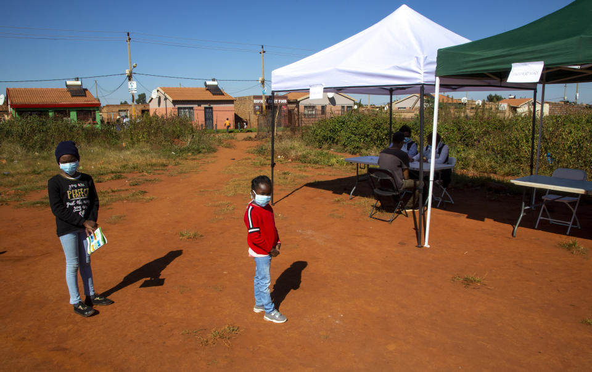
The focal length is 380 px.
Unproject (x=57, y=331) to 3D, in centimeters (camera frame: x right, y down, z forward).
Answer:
(-213, 130, 338)

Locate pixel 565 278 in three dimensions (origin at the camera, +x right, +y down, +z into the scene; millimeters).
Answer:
(3101, 1062, 4363)

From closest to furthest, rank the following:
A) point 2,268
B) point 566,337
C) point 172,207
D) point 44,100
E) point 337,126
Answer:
point 566,337 → point 2,268 → point 172,207 → point 337,126 → point 44,100

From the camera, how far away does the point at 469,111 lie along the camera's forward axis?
54.3ft

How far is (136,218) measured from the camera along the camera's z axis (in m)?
7.12

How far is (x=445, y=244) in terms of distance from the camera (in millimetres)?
5570

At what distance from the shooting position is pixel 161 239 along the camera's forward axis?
5.95m

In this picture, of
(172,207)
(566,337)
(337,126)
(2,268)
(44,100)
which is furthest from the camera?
(44,100)

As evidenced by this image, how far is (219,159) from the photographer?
1650 centimetres

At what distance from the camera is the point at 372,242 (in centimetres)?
569

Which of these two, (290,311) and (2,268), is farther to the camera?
(2,268)

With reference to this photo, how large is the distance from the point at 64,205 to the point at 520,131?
41.4ft

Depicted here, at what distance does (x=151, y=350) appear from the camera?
308 centimetres

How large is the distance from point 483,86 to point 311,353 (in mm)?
6610

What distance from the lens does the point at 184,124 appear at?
808 inches

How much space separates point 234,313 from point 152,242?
2722 millimetres

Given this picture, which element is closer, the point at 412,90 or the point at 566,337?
the point at 566,337

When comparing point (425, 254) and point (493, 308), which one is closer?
point (493, 308)

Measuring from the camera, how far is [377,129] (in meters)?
17.1

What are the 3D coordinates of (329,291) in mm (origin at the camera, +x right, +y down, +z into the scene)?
(366, 1151, 4121)

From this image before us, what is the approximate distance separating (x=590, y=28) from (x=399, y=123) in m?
13.3

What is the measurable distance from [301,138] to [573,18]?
53.6 feet

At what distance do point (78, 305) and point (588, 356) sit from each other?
4402mm
